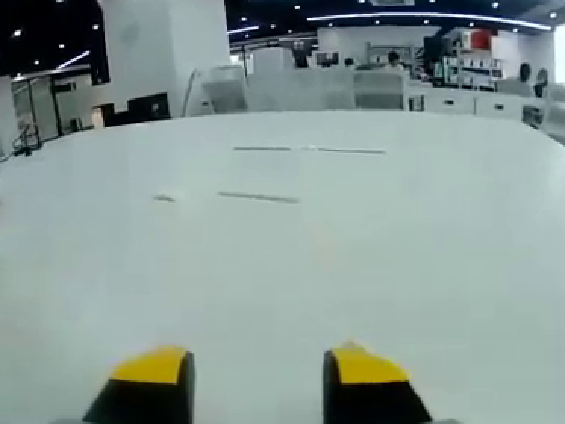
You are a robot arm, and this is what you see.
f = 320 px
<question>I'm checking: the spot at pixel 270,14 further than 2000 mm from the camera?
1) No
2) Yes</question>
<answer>2</answer>
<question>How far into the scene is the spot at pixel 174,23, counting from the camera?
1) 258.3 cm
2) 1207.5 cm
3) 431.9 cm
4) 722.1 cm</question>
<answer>1</answer>
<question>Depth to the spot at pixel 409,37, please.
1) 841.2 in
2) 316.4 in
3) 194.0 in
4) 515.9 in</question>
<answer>3</answer>
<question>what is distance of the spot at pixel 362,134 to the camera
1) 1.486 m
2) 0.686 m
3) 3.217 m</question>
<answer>2</answer>
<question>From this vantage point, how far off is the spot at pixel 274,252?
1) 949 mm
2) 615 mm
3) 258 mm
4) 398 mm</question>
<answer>3</answer>
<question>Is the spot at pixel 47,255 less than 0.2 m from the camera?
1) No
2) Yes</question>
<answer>1</answer>
